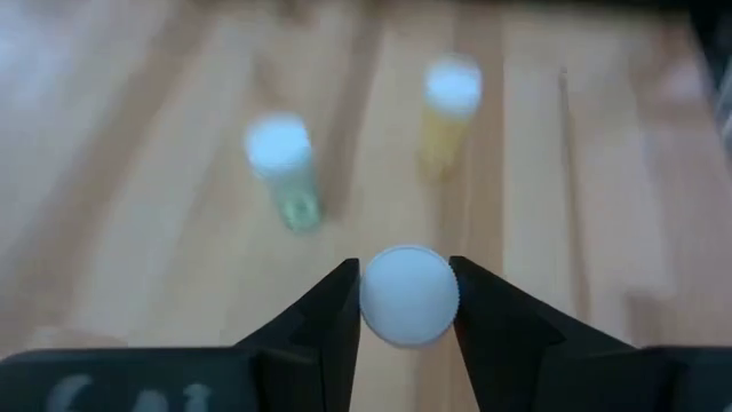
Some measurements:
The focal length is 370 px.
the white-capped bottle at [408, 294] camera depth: 9.3 centimetres
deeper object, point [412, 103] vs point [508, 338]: point [412, 103]
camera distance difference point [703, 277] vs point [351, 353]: 10.7 centimetres
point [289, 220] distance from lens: 19.9 centimetres
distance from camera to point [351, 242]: 20.1 centimetres
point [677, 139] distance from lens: 23.5 centimetres
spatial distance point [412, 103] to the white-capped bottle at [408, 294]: 18.1 centimetres
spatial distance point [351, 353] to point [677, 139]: 26.4 centimetres
